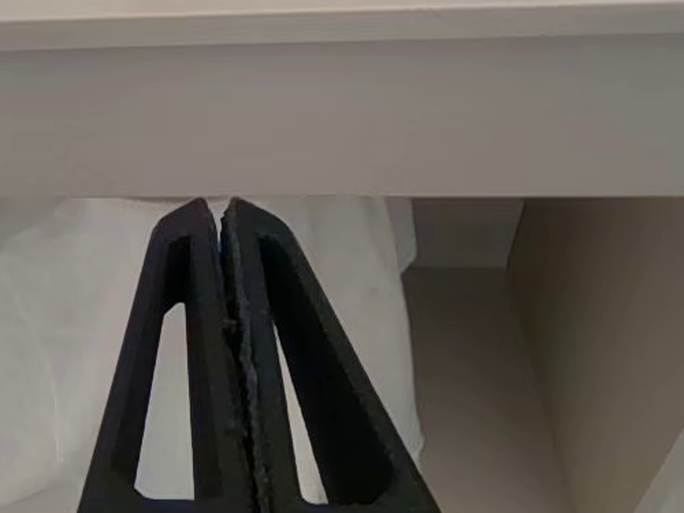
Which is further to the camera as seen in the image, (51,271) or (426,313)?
(426,313)

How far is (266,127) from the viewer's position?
0.40 meters

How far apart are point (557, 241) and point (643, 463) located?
0.23 metres

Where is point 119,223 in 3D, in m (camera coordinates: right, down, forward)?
(-0.145, -0.022, 0.565)

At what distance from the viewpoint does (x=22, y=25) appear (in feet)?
1.14

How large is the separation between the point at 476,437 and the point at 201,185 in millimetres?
481

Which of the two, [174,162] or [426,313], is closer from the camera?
[174,162]

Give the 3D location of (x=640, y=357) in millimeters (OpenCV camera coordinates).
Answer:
(198, 70, 662)

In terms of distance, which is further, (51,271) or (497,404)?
(497,404)

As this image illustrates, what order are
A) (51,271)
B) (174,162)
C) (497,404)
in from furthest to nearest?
1. (497,404)
2. (51,271)
3. (174,162)

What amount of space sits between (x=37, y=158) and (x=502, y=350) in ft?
1.92

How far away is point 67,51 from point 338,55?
4.43 inches

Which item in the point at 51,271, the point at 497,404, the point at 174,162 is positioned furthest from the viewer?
the point at 497,404

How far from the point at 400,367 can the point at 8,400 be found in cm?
30.5

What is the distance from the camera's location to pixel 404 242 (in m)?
0.69

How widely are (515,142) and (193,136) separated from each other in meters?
0.14

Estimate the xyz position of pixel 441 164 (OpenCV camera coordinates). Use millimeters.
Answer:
(42, -42, 427)

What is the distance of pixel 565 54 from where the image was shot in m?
0.39

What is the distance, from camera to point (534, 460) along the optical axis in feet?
2.67

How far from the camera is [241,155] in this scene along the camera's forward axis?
0.41 metres

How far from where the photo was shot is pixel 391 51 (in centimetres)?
37.6

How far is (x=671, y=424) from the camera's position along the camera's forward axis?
62.3 centimetres

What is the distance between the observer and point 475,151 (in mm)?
421
